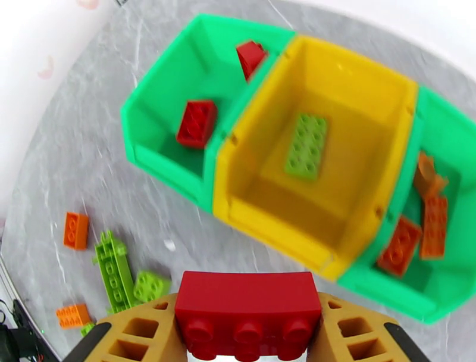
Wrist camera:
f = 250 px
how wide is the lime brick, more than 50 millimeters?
no
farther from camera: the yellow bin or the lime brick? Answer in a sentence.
It's the lime brick.
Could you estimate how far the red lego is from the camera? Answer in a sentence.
That's 66 millimeters.
